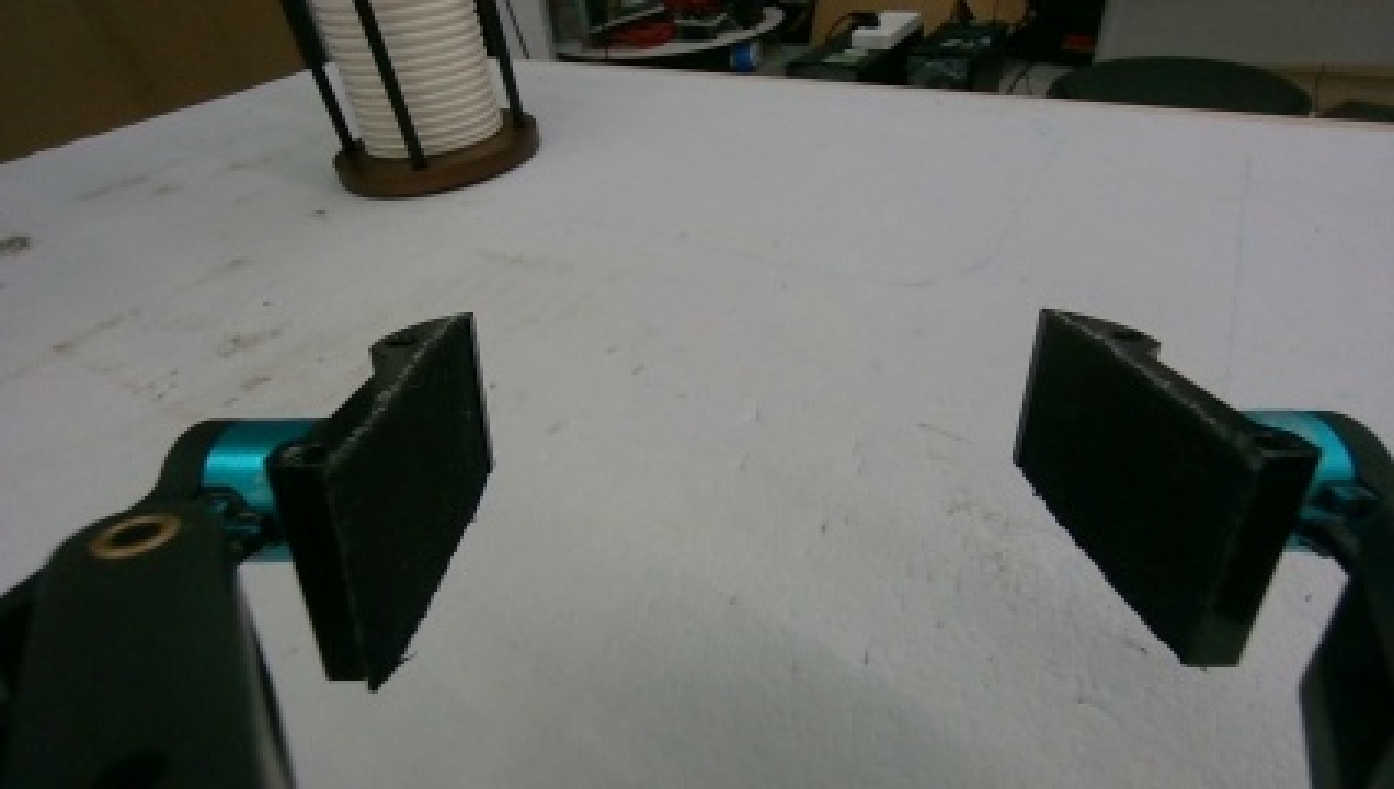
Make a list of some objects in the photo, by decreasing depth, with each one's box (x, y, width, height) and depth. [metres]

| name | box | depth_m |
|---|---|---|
| black electronic device | [904, 23, 105, 69] | 1.527 |
| black electronic device | [786, 33, 138, 52] | 1.524 |
| dark round stool | [1049, 56, 263, 59] | 0.980 |
| stack of white cups | [309, 0, 194, 158] | 0.330 |

